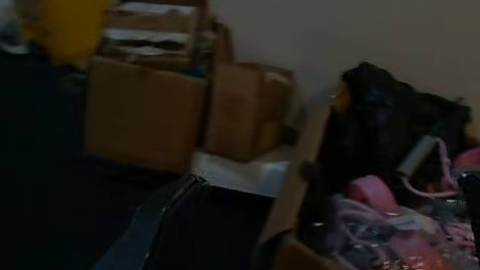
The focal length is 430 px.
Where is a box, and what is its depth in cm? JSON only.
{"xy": [252, 93], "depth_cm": 92.8}
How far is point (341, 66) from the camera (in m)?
1.012
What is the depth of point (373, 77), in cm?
84.4
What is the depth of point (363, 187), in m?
0.717
